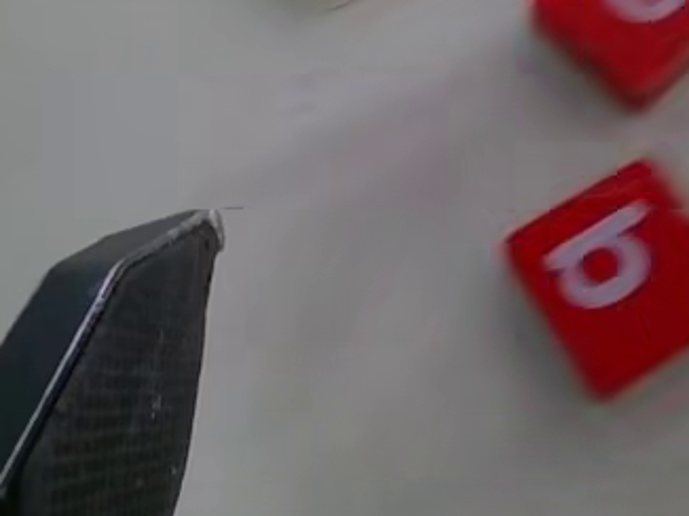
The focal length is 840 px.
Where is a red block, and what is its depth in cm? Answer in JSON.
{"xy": [624, 271], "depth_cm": 13.4}
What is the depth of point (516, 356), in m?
0.13
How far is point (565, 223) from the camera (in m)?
0.14
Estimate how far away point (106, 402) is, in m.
0.07
